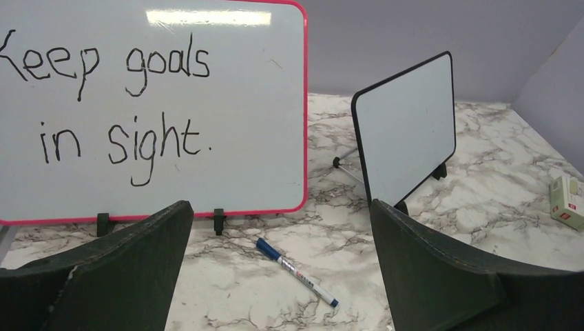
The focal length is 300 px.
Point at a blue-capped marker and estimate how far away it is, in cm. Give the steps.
Location: (262, 245)
Opposite edges: (257, 241), (335, 305)
Size in pixels = √((335 − 257)² + (305 − 241)²) = 101 px
Physical size ≈ 13.8 cm
Distance from the camera = focal length × physical size / size in pixels = 300 × 13.8 / 101 = 41.0 cm
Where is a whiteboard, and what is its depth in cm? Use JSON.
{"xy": [402, 109], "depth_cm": 47.5}
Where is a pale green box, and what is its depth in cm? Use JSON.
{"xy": [566, 189], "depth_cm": 59.8}
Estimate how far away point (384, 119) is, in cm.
44.8
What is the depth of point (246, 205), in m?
0.430
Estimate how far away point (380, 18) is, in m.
0.639
